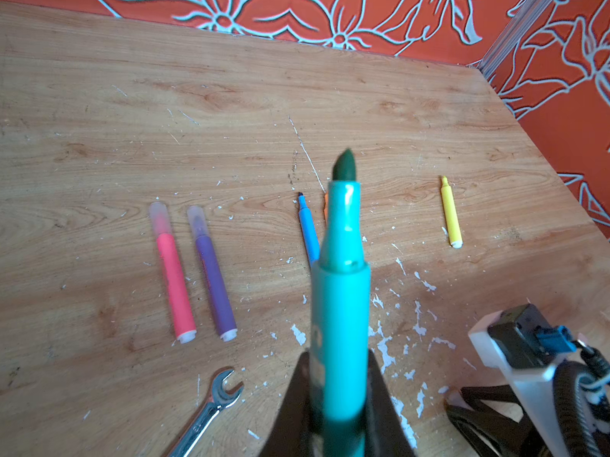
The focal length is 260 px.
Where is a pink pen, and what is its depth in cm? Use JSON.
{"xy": [173, 283], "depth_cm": 23.7}
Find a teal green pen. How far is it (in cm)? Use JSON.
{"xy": [339, 307], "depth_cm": 6.0}
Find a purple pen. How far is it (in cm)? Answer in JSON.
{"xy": [213, 276], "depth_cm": 25.2}
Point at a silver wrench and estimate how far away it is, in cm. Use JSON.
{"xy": [211, 407], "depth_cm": 21.2}
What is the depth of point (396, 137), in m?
0.457
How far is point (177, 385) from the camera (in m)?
0.215
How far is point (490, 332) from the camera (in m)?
0.190
